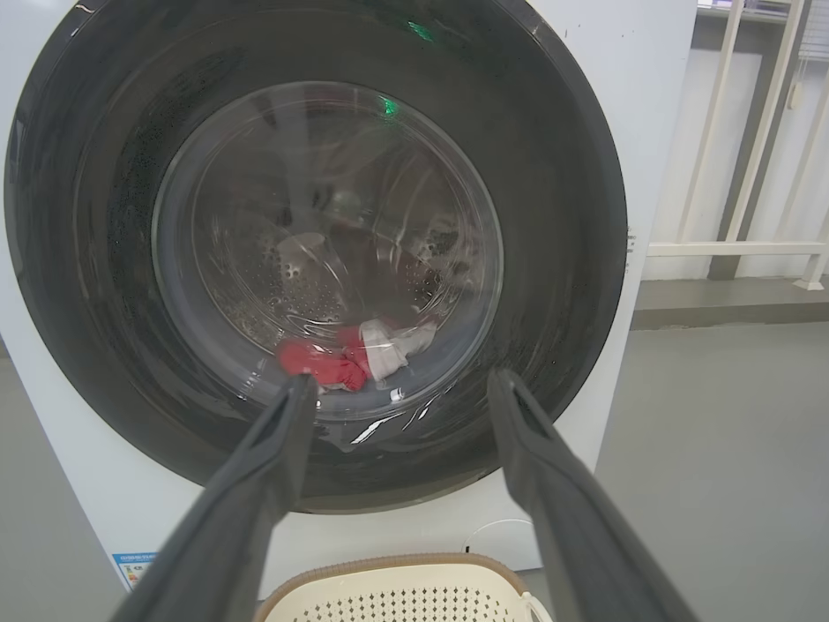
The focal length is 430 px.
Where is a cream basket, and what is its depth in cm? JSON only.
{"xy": [399, 600], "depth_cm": 50.6}
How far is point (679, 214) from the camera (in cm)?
145.2
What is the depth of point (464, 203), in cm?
38.6
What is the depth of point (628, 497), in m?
0.756
